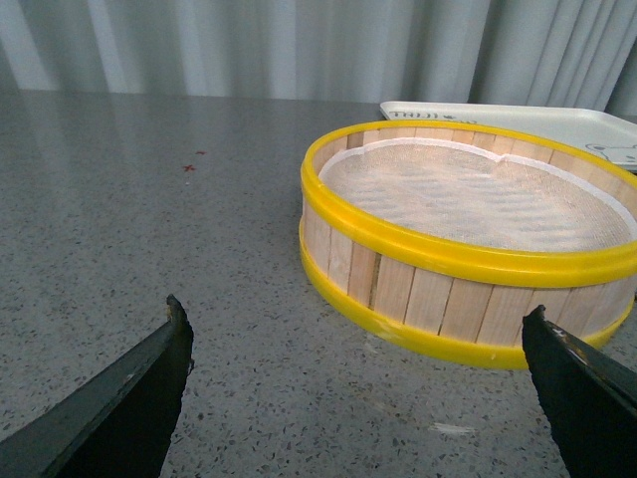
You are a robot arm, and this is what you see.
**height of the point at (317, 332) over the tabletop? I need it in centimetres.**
Roughly 0.0cm

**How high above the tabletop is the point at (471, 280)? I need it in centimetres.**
Roughly 5.3cm

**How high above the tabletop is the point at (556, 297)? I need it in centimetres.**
Roughly 4.5cm

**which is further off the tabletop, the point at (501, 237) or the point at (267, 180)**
The point at (501, 237)

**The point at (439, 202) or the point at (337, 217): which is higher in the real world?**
The point at (337, 217)

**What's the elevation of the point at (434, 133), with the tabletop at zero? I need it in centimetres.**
Roughly 5.9cm

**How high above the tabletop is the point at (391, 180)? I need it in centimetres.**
Roughly 3.0cm

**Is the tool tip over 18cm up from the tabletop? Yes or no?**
No

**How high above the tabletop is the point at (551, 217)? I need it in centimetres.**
Roughly 2.9cm

